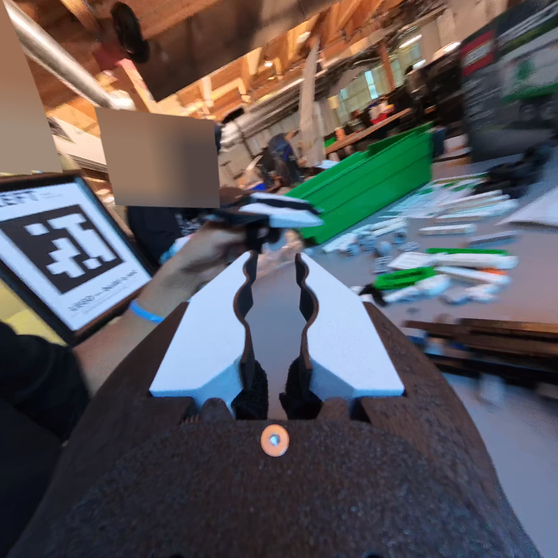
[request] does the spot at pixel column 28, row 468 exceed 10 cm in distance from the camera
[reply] Yes.
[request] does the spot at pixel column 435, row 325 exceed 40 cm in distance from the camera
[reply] No.
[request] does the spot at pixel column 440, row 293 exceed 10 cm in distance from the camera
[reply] Yes.
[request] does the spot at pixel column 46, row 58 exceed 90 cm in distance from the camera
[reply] Yes.
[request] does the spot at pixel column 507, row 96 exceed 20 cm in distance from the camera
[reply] Yes.
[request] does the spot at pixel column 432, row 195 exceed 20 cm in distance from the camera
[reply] Yes.
